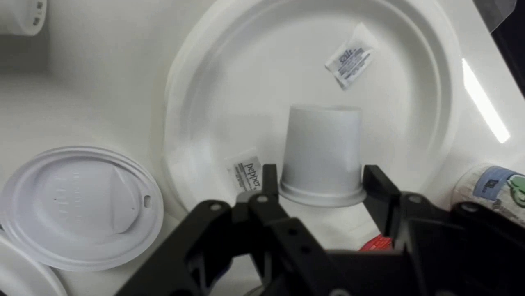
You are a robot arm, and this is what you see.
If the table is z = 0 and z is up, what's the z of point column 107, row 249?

0.018 m

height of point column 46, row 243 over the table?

0.017 m

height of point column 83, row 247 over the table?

0.016 m

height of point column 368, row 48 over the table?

0.000 m

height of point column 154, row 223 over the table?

0.017 m

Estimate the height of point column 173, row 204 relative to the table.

0.000 m

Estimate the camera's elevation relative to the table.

0.206 m

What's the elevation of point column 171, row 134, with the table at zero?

0.017 m

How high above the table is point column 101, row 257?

0.019 m

